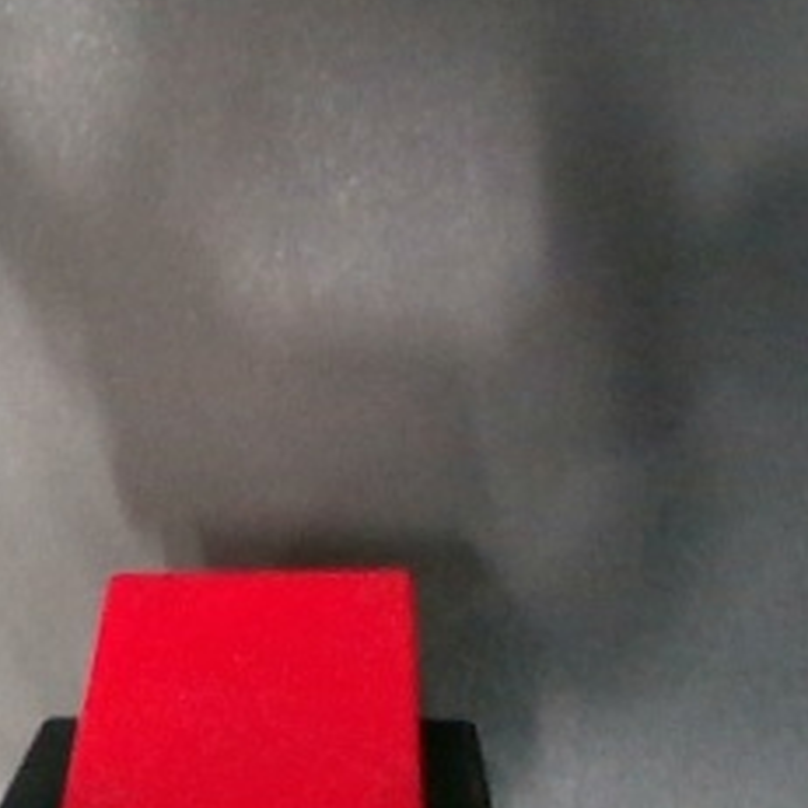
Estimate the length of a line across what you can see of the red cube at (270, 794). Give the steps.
Actual size ~ 3.3 cm
Edge pixels: (68, 794), (421, 794)
Size in the image = 421 - 68 = 353 px
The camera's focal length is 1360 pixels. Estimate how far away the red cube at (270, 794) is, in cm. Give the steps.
Distance from the camera = focal length * actual size / size in the image = 1360 * 3.3 / 353 = 12.7 cm
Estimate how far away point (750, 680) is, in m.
0.180
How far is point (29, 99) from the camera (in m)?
0.136
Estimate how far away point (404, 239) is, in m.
0.143
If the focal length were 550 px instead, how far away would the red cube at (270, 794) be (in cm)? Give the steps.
Distance from the camera = focal length * actual size / size in the image = 550 * 3.3 / 353 = 5.1 cm
